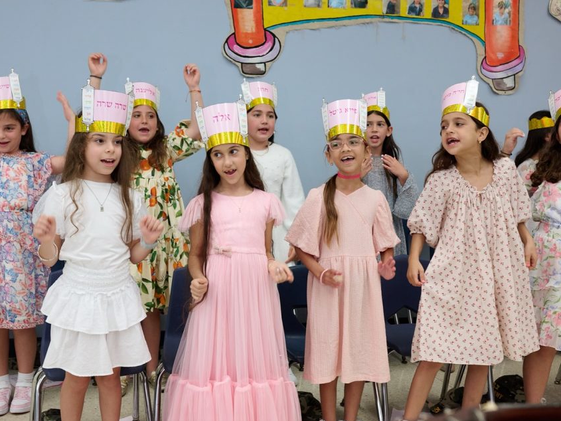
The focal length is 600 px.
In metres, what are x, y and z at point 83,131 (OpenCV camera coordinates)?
(-0.75, -0.30, 2.26)

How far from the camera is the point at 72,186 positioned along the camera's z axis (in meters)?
2.22

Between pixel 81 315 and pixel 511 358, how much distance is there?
1671 mm

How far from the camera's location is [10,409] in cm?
286

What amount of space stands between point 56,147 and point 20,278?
1175mm

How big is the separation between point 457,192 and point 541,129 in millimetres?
1411

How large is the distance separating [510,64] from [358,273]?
2.56 m

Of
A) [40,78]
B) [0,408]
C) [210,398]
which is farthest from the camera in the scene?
[40,78]

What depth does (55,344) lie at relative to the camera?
2124mm

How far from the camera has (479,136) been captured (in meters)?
2.45

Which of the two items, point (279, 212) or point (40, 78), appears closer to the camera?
point (279, 212)

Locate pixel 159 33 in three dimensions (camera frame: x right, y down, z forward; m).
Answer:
(-0.77, -1.12, 3.79)

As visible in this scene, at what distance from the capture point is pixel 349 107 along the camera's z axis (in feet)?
8.09

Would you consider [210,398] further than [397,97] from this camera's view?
No

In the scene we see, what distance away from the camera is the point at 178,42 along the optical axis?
3.82 m

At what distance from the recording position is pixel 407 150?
13.6 ft

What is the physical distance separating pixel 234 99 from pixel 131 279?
6.33 ft

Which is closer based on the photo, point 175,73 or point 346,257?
point 346,257

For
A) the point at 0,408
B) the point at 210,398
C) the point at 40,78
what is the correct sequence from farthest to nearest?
the point at 40,78 > the point at 0,408 > the point at 210,398

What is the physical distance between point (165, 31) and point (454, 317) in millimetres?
2543

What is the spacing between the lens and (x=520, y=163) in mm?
3483

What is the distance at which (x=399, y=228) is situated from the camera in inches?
134

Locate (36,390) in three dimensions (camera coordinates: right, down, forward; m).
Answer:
(-0.89, 0.66, 2.18)
